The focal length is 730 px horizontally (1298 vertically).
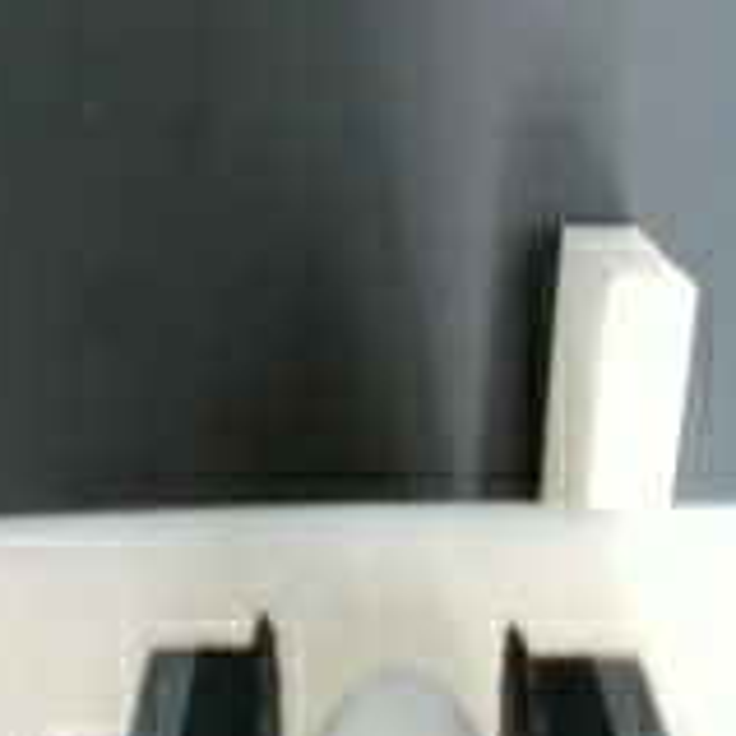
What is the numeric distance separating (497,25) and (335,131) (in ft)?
0.144

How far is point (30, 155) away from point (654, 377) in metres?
0.154

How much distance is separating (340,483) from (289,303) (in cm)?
3.4

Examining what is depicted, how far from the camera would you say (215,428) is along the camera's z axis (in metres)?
0.197

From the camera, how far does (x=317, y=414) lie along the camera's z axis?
7.89 inches

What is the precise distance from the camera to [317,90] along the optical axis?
0.596 ft

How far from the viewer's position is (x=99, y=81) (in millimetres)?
174

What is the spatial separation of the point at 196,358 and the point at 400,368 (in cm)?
5.5

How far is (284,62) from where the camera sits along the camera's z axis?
7.05 inches

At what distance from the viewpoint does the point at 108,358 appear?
0.189m

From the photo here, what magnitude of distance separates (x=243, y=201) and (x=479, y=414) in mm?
74

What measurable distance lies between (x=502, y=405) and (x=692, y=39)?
0.073 m

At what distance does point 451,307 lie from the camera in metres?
0.199

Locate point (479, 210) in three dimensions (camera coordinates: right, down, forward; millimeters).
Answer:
(30, -24, 195)

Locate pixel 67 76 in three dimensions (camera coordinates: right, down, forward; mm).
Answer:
(-72, -39, 173)

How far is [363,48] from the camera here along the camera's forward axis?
0.181 metres

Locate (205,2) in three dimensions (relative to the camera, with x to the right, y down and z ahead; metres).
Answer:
(-0.039, -0.050, 0.173)

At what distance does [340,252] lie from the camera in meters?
0.192
